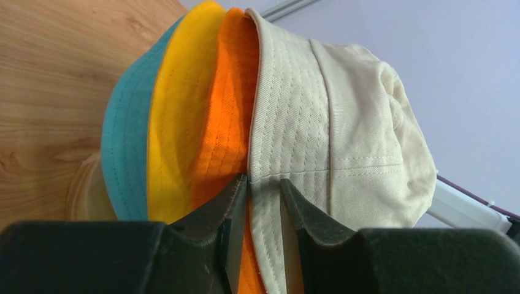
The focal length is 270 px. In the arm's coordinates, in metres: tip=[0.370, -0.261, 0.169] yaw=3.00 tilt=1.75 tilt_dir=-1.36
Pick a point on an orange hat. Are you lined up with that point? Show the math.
Orange hat: pixel (222, 151)
Going straight down, the gripper lands at: (263, 182)
Gap right in the picture ≈ -0.029 m
Gap up in the picture ≈ -0.003 m
Picture right, in the arm's axes = (cos(yaw), sin(yaw)) = (cos(3.00), sin(3.00)) = (-0.990, 0.141)
Picture up, in the arm's axes = (-sin(yaw), cos(yaw)) = (-0.141, -0.990)
Move = gap right × picture right + gap up × picture up = -0.029 × (-0.990, 0.141) + (-0.003) × (-0.141, -0.990) = (0.029, -0.001) m
Goal = tip + move = (0.370, -0.261) + (0.029, -0.001) = (0.399, -0.262) m
Length of the move = √(0.029² + (-0.001)²) = 0.029 m
Lined up (within 0.02 m)? 0.029 ≥ 0.02, so no
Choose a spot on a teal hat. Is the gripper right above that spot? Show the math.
Teal hat: pixel (125, 124)
Going straight down, the gripper lands at: (263, 182)
Gap right in the picture ≈ -0.061 m
Gap up in the picture ≈ 0.019 m
Picture right, in the arm's axes = (cos(yaw), sin(yaw)) = (cos(3.00), sin(3.00)) = (-0.990, 0.141)
Picture up, in the arm's axes = (-sin(yaw), cos(yaw)) = (-0.141, -0.990)
Move = gap right × picture right + gap up × picture up = -0.061 × (-0.990, 0.141) + 0.019 × (-0.141, -0.990) = (0.058, -0.027) m
Goal = tip + move = (0.370, -0.261) + (0.058, -0.027) = (0.428, -0.288) m
Length of the move = √(0.058² + (-0.027)²) = 0.064 m
Lined up (within 0.02 m)? 0.064 ≥ 0.02, so no
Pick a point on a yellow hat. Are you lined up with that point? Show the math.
Yellow hat: pixel (186, 70)
Going straight down, the gripper lands at: (263, 182)
Gap right in the picture ≈ -0.070 m
Gap up in the picture ≈ 0.031 m
Picture right, in the arm's axes = (cos(yaw), sin(yaw)) = (cos(3.00), sin(3.00)) = (-0.990, 0.141)
Picture up, in the arm's axes = (-sin(yaw), cos(yaw)) = (-0.141, -0.990)
Move = gap right × picture right + gap up × picture up = -0.070 × (-0.990, 0.141) + 0.031 × (-0.141, -0.990) = (0.065, -0.041) m
Goal = tip + move = (0.370, -0.261) + (0.065, -0.041) = (0.435, -0.302) m
Length of the move = √(0.065² + (-0.041)²) = 0.077 m
Lined up (within 0.02 m)? 0.077 ≥ 0.02, so no
